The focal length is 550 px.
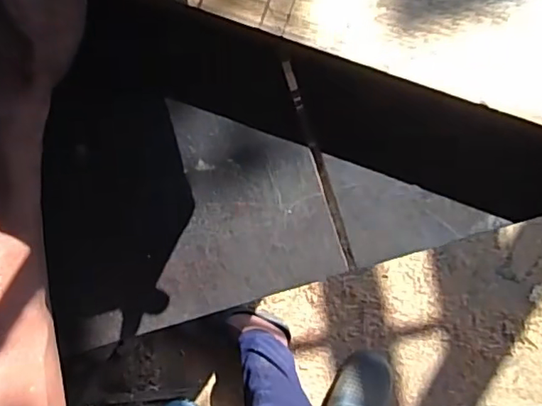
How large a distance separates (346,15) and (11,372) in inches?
8.78

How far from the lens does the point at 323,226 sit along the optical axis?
30.1 cm

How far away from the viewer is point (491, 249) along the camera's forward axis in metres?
1.18

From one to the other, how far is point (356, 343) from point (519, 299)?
32.7 centimetres

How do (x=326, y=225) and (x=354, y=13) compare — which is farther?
(x=326, y=225)

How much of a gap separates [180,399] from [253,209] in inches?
39.58

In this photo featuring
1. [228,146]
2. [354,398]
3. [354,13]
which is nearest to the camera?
[354,13]

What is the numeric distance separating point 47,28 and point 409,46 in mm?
161

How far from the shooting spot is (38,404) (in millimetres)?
247

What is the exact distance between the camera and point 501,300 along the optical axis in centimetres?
118.3

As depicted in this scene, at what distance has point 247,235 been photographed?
300mm

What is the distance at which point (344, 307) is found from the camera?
1179 millimetres

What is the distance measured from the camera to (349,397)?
1.13 metres

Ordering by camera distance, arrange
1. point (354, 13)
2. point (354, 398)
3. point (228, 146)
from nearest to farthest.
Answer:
point (354, 13), point (228, 146), point (354, 398)

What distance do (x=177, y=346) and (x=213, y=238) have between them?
937 mm

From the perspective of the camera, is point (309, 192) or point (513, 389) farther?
point (513, 389)

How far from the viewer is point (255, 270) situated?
301 millimetres

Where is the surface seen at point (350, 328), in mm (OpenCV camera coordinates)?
(163, 266, 1185)

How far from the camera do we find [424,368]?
118.9cm

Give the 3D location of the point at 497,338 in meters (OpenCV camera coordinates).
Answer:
(0.449, 0.277, 1.186)

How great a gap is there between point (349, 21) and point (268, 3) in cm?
3.7

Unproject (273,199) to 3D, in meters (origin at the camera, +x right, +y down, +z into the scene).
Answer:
(0.000, -0.002, 0.299)

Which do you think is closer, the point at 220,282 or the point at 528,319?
the point at 220,282
